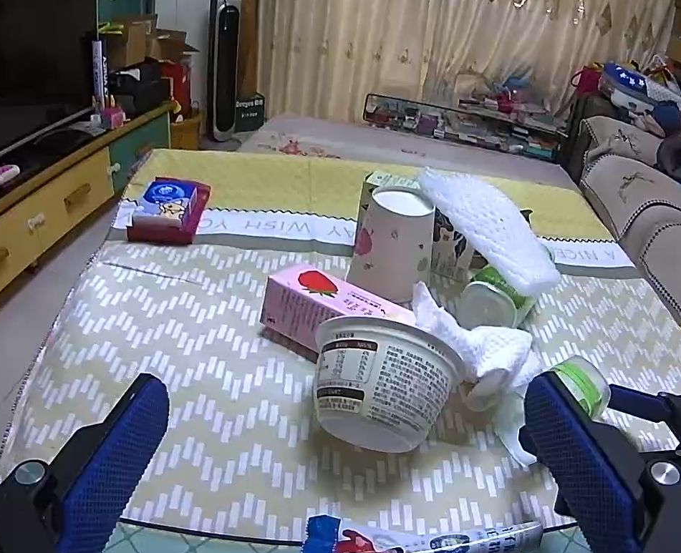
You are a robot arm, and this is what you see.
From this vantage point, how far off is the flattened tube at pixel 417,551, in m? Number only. 0.19
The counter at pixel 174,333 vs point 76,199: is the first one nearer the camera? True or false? True.
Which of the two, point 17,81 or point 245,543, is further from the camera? point 17,81
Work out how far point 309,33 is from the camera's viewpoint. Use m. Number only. 2.63
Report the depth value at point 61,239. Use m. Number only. 1.59
